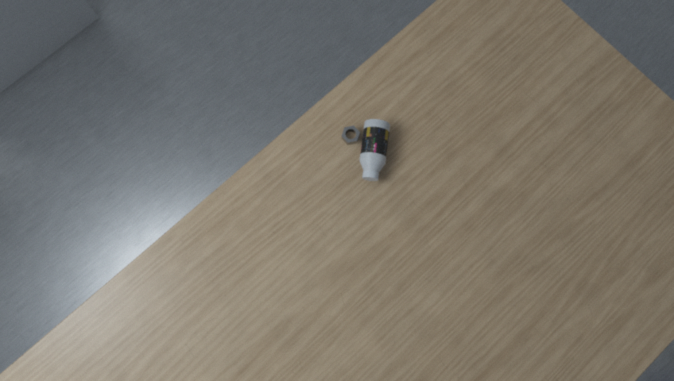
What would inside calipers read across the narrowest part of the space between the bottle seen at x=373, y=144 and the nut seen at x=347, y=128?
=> 7 millimeters
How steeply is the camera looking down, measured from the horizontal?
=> 78°
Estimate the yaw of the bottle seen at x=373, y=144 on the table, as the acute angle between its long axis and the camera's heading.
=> 8°
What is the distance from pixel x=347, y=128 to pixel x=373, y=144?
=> 72 millimeters
